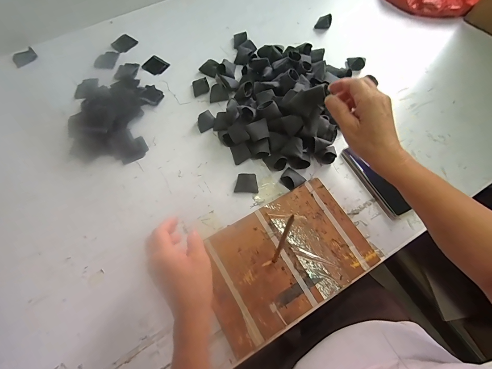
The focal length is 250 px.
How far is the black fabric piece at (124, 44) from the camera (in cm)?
64.6
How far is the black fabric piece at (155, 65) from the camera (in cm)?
60.8
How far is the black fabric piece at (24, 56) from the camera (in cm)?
62.0
